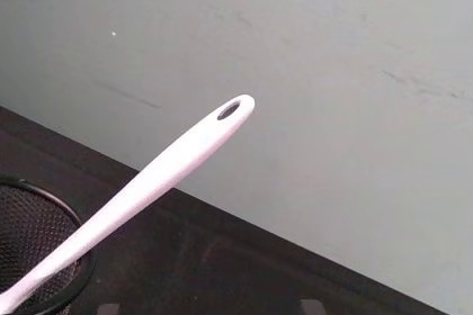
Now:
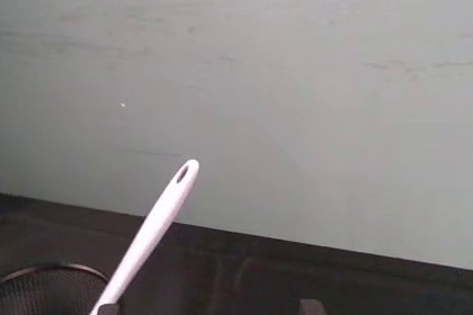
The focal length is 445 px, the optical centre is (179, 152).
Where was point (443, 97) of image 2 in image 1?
[444, 129]
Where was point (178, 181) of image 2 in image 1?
[220, 118]
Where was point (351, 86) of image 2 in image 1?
[360, 89]
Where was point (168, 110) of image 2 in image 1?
[160, 55]
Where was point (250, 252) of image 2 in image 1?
[221, 230]
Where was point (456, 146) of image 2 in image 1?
[437, 182]
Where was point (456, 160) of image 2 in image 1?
[432, 196]
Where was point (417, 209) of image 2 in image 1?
[376, 233]
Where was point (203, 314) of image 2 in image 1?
[159, 285]
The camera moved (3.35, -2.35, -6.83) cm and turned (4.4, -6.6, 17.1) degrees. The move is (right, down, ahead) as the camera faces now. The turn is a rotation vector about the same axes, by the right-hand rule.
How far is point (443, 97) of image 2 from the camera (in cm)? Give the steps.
Match in image 1: (444, 129)
Lens distortion: small
Corrected for the turn = (444, 129) rotated by (-4.4, 6.6, -17.1) degrees = (500, 72)
Parallax in x = 500 − 443 = 57 px
Pixels from centre = 500 − 179 = 321 px
Depth = (focal length × move right − pixels from centre × move ahead) ÷ parallax = (445 × 3.35 − 321 × (-6.83)) ÷ 57 = (1490.75 − (-2192.43)) ÷ 57 = 3683.18 ÷ 57 = 64.6 cm
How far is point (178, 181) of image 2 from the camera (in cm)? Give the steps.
Match in image 1: (220, 118)
Lens distortion: small
Corrected for the turn = (220, 118) rotated by (-4.4, 6.6, -17.1) degrees = (265, 133)
Parallax in x = 265 − 178 = 87 px
Pixels from centre = 265 − 179 = 86 px
Depth = (focal length × move right − pixels from centre × move ahead) ÷ parallax = (445 × 3.35 − 86 × (-6.83)) ÷ 87 = (1490.75 − (-587.38)) ÷ 87 = 2078.13 ÷ 87 = 23.9 cm
